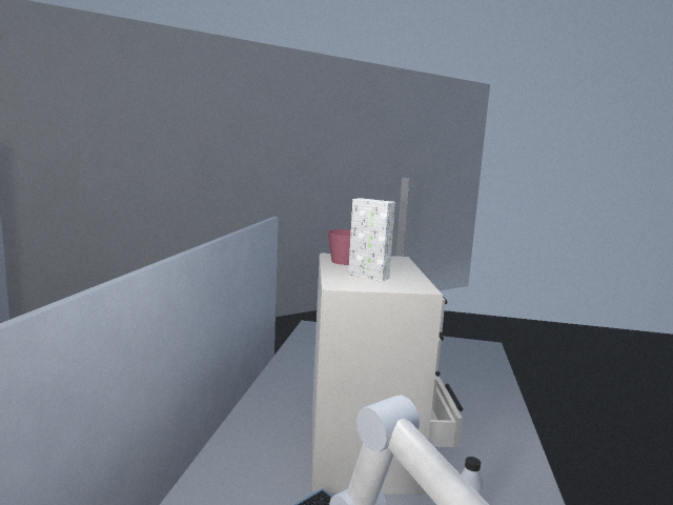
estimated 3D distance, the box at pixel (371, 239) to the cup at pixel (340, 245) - 14cm
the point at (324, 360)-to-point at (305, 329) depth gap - 103cm
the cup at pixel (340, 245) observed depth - 121cm
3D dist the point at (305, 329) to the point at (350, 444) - 101cm
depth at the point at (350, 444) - 106cm
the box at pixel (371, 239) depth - 108cm
